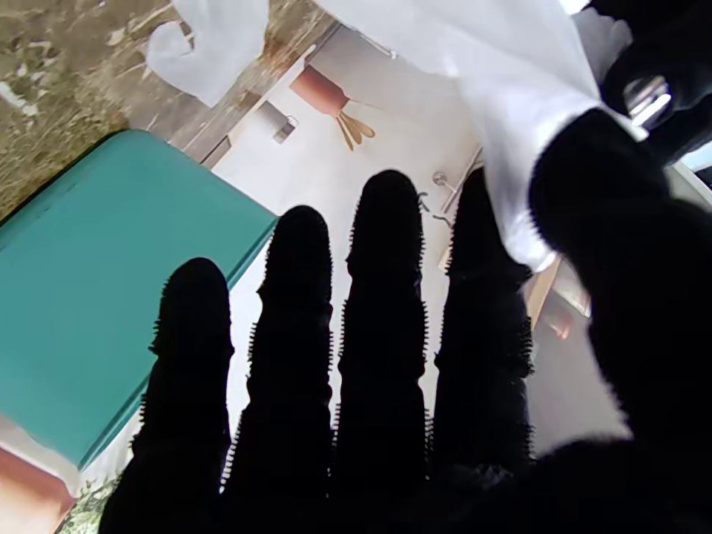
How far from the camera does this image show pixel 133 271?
307 mm

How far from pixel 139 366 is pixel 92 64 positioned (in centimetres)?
20.0

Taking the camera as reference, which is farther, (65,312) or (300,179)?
(300,179)

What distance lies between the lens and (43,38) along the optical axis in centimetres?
21.8

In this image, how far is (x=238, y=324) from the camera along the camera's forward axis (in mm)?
659

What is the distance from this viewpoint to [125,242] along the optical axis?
1.021 ft

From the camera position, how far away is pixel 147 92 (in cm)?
34.2

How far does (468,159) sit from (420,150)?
0.113m

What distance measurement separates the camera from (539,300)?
829 mm

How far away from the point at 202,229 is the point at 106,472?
1.405 feet

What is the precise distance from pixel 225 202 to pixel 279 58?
1.078ft

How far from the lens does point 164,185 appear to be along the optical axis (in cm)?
33.7

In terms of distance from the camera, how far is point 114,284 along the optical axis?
30.0 cm

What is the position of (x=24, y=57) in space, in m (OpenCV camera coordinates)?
(-0.172, -0.109, 0.216)

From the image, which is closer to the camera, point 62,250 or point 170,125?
point 62,250

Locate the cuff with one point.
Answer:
[567,149]

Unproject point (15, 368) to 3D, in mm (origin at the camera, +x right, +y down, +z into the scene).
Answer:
(-219, 65, 269)
